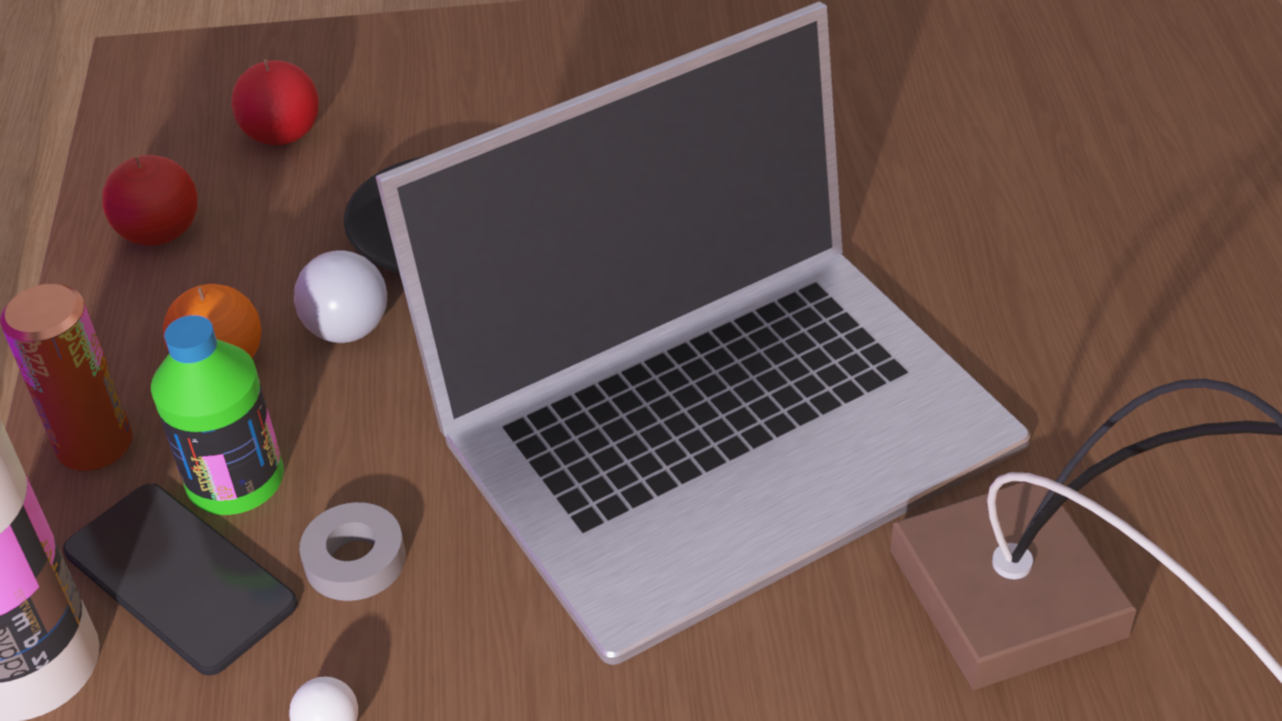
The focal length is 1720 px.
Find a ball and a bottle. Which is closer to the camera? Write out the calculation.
Ball: at (340, 296), depth: about 122.0 cm
Bottle: at (216, 420), depth: about 109.2 cm
Depths: 109.2 < 122.0
Closer to the camera: bottle
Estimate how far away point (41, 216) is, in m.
2.36
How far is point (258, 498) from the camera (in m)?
1.16
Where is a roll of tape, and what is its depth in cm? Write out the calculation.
Pixel: (359, 571)
Endpoints: (303, 563), (402, 539)
Span in the image = sqrt((402 - 303)^2 + (563 - 539)^2) = 102 px
Physical span: about 6.4 cm
Depth = focal length * physical span / span in the image = 1720 * 6.4 / 102 = 107.9 cm
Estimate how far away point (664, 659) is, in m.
1.06
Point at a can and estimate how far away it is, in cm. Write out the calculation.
Pixel: (67, 376)
Endpoints: (30, 393), (106, 361)
Span in the image = sqrt((106 - 30)^2 + (393 - 361)^2) = 82 px
Physical span: about 5.2 cm
Depth = focal length * physical span / span in the image = 1720 * 5.2 / 82 = 109.1 cm
